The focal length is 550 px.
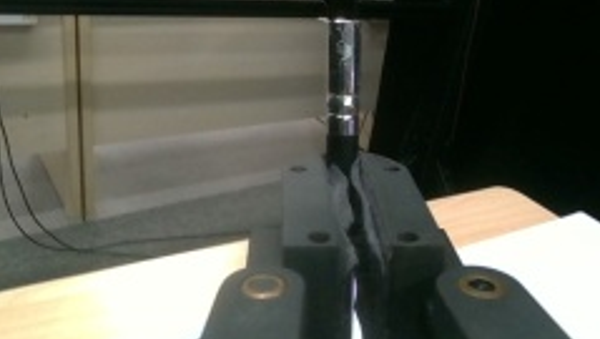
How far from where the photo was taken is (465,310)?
6.8cm

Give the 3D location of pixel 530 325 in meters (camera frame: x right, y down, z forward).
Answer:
(0.027, 0.018, 0.065)

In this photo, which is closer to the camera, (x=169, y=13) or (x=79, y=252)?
(x=169, y=13)

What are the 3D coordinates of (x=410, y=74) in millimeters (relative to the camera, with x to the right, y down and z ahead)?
(284, -246, 1412)

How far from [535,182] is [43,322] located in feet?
3.877

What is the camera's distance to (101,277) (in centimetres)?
44.5

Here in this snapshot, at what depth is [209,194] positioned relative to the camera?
182.2 cm

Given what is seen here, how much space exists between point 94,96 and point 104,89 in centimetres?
3.2

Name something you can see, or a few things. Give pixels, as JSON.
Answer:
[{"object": "brush", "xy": [342, 74]}]

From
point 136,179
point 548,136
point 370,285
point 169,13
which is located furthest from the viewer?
point 136,179

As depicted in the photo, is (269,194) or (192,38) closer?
(192,38)

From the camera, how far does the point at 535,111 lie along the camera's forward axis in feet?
4.200

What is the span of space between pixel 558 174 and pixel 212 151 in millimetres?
1030

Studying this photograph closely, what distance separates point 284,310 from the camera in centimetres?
6.7

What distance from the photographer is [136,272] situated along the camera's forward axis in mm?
459

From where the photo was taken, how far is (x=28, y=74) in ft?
4.140

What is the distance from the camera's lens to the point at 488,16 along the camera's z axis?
1.383m

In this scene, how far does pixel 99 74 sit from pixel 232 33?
0.381 metres
